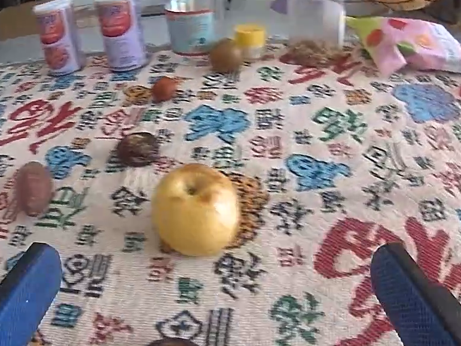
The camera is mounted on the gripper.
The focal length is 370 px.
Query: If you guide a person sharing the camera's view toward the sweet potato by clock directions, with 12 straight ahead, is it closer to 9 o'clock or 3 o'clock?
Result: 9 o'clock
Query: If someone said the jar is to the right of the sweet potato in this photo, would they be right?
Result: yes
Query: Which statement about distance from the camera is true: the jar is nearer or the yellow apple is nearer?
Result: the yellow apple is nearer
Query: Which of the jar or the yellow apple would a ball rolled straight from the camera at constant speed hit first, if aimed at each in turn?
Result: the yellow apple
